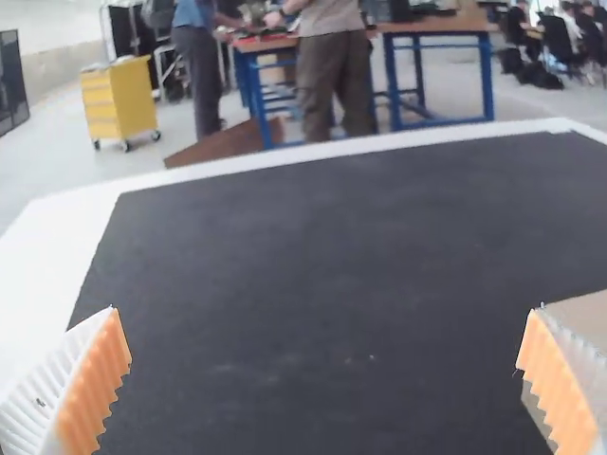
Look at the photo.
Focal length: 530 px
Subtracting the depth of the spot at pixel (209, 227) from that of the spot at pixel (439, 26) gives 2.3 m.
In this image, the depth of the spot at pixel (160, 91) is roughly 7.8 m.
Of the spot at pixel (432, 117) and the spot at pixel (18, 55), the camera is farther from the spot at pixel (18, 55).
